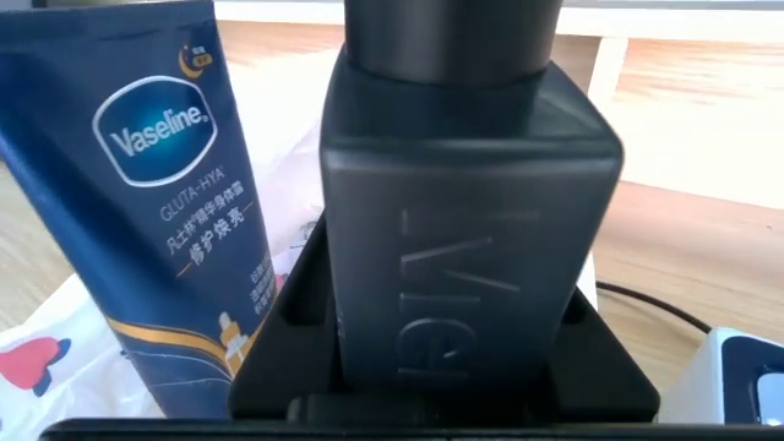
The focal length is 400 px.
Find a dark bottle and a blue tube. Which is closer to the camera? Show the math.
Dark bottle: pixel (472, 152), depth: about 4.8 cm
Blue tube: pixel (124, 152), depth: about 10.9 cm
Comparison: 4.8 < 10.9
Closer: dark bottle
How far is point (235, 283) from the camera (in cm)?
15.0
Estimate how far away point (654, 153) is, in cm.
41.6
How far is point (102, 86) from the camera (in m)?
0.102
